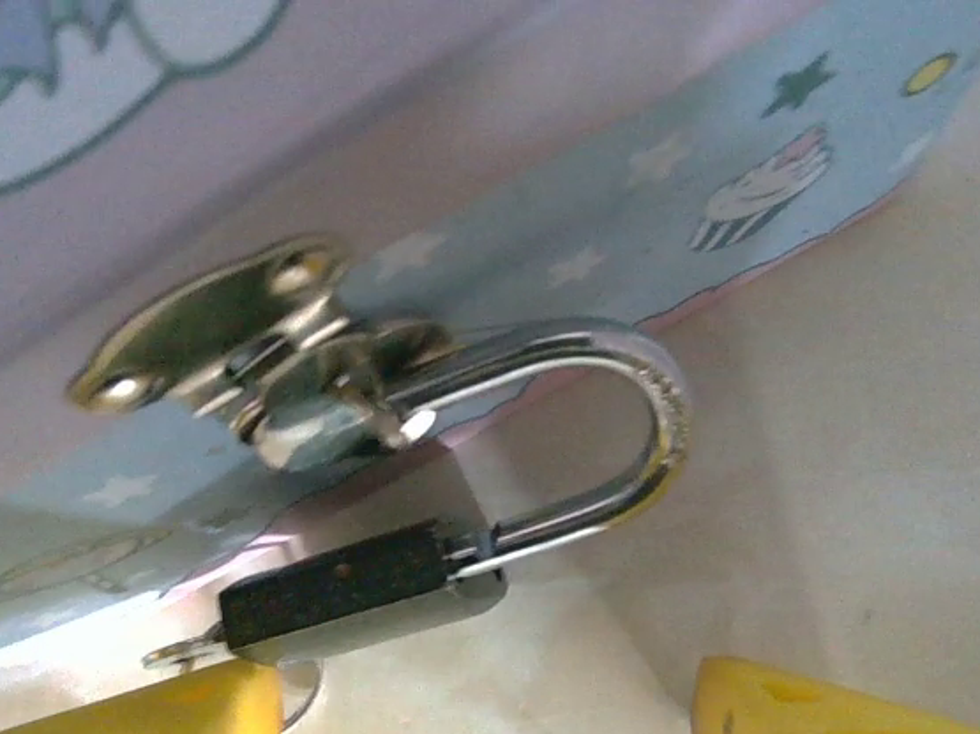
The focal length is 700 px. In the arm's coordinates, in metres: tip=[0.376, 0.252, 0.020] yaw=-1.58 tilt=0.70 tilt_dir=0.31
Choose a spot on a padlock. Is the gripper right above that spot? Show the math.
Padlock: pixel (362, 588)
Where the gripper would land: (505, 682)
Offset right in the picture: about -0.013 m
Offset up in the picture: about 0.014 m
Picture right, in the arm's axes = (cos(yaw), sin(yaw)) = (cos(-1.58), sin(-1.58)) = (-0.009, -1.000)
Picture up, in the arm's axes = (-sin(yaw), cos(yaw)) = (1.000, -0.009)
Move = offset right * picture right + offset up * picture up = -0.013 * (-0.009, -1.000) + 0.014 * (1.000, -0.009) = (0.014, 0.013) m
New position = tip + move = (0.376, 0.252) + (0.014, 0.013) = (0.390, 0.265) m
Length of the move = sqrt(0.014^2 + 0.013^2) = 0.019 m
Lined up (within 0.02 m)? 0.019 < 0.02, so yes
